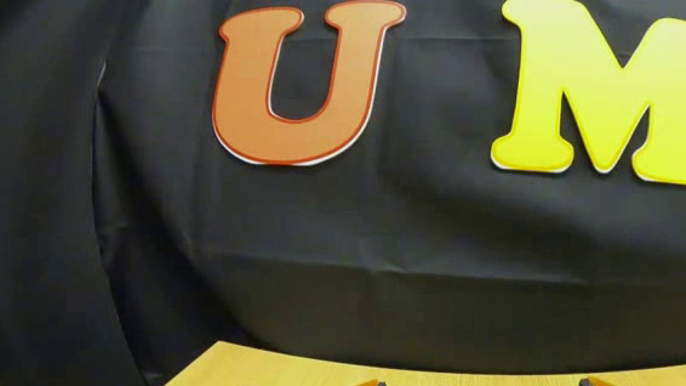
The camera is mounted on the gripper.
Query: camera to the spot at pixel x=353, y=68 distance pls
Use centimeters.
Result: 53.0 cm
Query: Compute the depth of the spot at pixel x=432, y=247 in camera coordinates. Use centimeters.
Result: 48.3 cm
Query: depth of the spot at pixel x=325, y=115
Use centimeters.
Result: 53.9 cm
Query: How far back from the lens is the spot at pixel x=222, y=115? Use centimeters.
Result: 58.8 cm
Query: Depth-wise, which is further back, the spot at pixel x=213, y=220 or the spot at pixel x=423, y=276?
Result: the spot at pixel x=213, y=220
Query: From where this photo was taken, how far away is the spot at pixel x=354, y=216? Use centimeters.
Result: 52.0 cm
